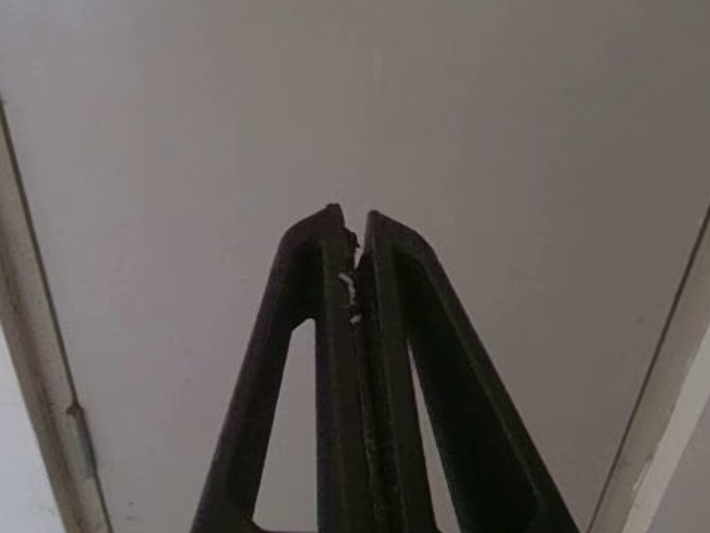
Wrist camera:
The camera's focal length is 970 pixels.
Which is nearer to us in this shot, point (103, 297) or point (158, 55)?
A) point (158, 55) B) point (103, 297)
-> A
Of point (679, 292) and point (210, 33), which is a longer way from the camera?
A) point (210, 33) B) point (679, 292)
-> B
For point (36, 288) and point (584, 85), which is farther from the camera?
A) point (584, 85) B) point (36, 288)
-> B
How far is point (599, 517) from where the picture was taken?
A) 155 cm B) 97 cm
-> B
